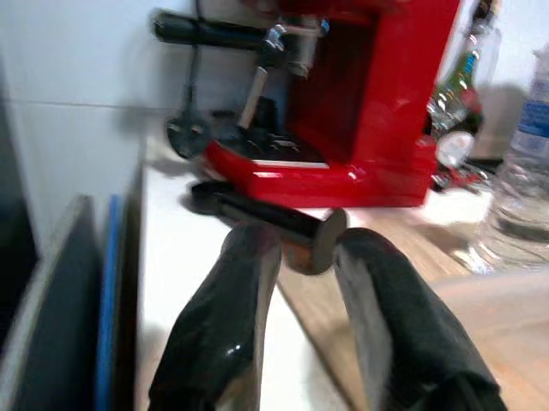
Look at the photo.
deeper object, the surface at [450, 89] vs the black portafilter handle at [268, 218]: The surface at [450, 89].
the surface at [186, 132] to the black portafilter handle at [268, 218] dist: 14 cm.
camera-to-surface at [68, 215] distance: 45 cm.
